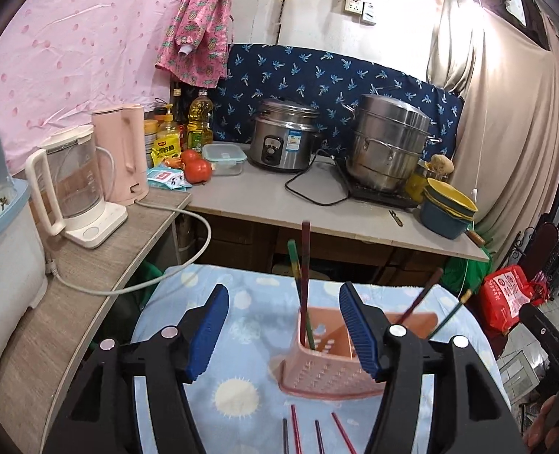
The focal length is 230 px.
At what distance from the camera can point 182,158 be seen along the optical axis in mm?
707

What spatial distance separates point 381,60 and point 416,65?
209 millimetres

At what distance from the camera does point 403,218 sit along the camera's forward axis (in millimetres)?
715

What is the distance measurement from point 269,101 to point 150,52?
563mm

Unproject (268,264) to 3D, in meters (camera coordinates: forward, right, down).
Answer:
(0.833, -0.040, 0.139)

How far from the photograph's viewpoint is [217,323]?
0.10 meters

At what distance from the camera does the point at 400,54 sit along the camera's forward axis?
0.80m

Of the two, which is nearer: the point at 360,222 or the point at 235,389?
the point at 235,389

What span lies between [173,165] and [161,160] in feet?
0.18

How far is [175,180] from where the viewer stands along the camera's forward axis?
600 millimetres

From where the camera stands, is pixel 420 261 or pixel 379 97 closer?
pixel 379 97

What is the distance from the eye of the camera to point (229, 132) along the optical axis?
3.556 feet

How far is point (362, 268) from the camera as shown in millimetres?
958

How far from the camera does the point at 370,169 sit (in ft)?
2.36

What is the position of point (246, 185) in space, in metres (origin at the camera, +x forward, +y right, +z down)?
(0.720, -0.107, -0.133)

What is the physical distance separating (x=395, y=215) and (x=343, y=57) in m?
0.72

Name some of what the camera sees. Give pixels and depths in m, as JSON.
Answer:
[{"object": "steel steamer pot", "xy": [386, 145], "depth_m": 0.640}, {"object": "green chopstick", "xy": [293, 250], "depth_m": 0.218}, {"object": "counter", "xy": [357, 227], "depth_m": 0.615}, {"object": "blue patterned cloth", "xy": [241, 390], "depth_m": 0.258}, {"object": "rice cooker", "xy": [282, 138], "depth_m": 0.753}, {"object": "pink perforated utensil holder", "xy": [334, 361], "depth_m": 0.187}]

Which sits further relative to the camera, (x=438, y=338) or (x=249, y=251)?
(x=249, y=251)
